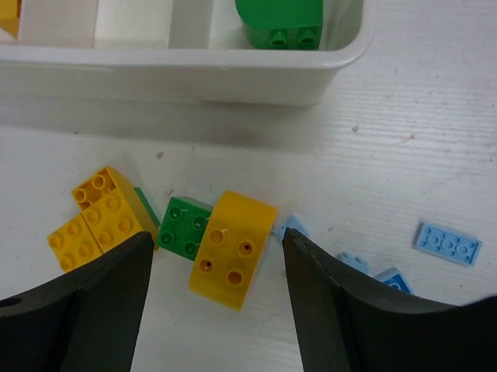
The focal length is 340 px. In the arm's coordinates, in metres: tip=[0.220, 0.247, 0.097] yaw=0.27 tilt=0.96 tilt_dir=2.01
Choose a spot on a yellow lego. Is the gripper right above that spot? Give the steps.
Yellow lego: pixel (241, 221)
Going straight down, the gripper lands at: (231, 234)
Gap right in the image ≈ 0.005 m
Gap up in the image ≈ 0.007 m
Image right, in the arm's axes = (cos(yaw), sin(yaw)) = (cos(0.27), sin(0.27)) = (0.964, 0.267)
Image up, in the arm's axes = (-sin(yaw), cos(yaw)) = (-0.267, 0.964)
Move = gap right × image right + gap up × image up = 0.005 × (0.964, 0.267) + 0.007 × (-0.267, 0.964) = (0.003, 0.008) m
New position = tip + move = (0.220, 0.247) + (0.003, 0.008) = (0.223, 0.255) m
Length of the move = √(0.003² + 0.008²) = 0.009 m
Lined up (within 0.02 m)? 0.009 < 0.02, so yes
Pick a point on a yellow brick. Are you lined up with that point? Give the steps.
Yellow brick: pixel (114, 212)
Going straight down, the gripper lands at: (231, 234)
Gap right in the image ≈ -0.079 m
Gap up in the image ≈ 0.012 m
Image right, in the arm's axes = (cos(yaw), sin(yaw)) = (cos(0.27), sin(0.27)) = (0.964, 0.267)
Image up, in the arm's axes = (-sin(yaw), cos(yaw)) = (-0.267, 0.964)
Move = gap right × image right + gap up × image up = -0.079 × (0.964, 0.267) + 0.012 × (-0.267, 0.964) = (-0.079, -0.010) m
New position = tip + move = (0.220, 0.247) + (-0.079, -0.010) = (0.141, 0.237) m
Length of the move = √((-0.079)² + (-0.010)²) = 0.080 m
Lined up (within 0.02 m)? 0.080 ≥ 0.02, so no
